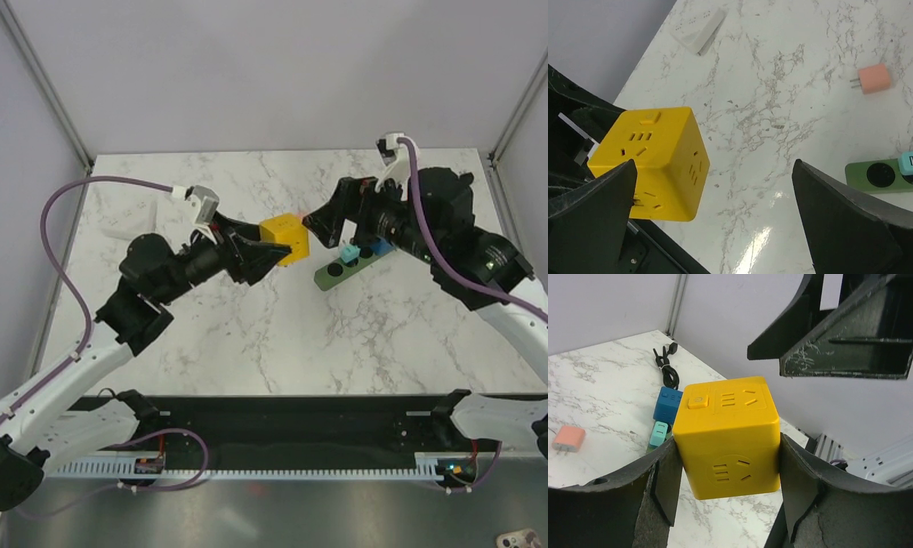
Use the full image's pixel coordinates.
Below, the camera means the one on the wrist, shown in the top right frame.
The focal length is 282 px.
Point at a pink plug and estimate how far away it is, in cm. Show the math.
Pixel: (873, 78)
Edges: (867, 67), (874, 92)
Apparent size = sqrt((874 - 867)^2 + (92 - 67)^2) = 26 px
True size: about 4.5 cm
Distance from the camera = focal length * true size / apparent size = 282 * 4.5 / 26 = 48.8 cm
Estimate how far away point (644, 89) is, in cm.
75.6
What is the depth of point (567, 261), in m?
0.083
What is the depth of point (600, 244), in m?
0.105
